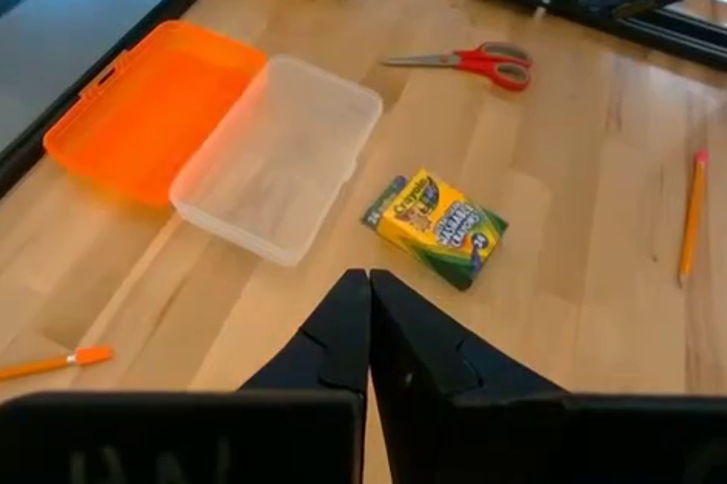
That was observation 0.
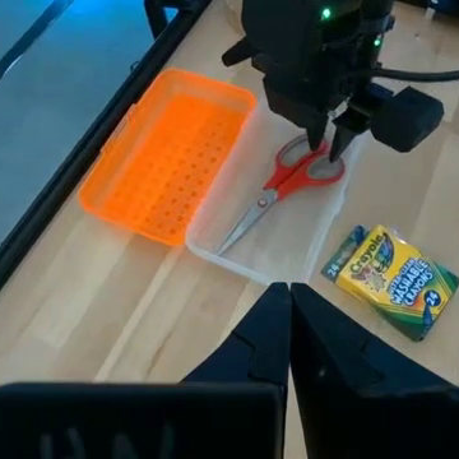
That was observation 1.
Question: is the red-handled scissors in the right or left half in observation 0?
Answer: right

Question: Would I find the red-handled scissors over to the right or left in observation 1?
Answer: right

